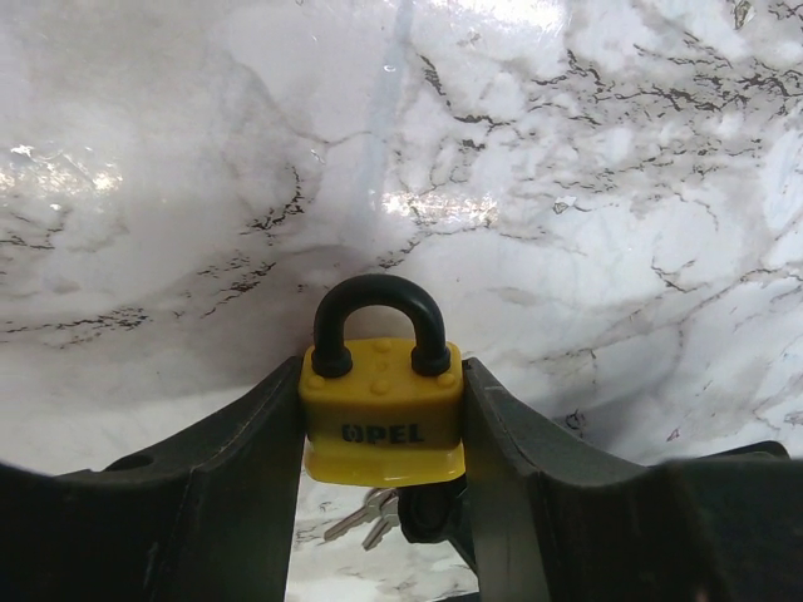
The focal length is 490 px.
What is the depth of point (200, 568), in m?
0.067
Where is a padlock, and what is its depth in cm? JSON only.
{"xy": [380, 398], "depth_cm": 12.6}
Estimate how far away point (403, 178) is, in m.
0.131
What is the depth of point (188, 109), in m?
0.107
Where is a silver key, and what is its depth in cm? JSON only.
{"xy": [369, 513], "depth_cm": 20.0}
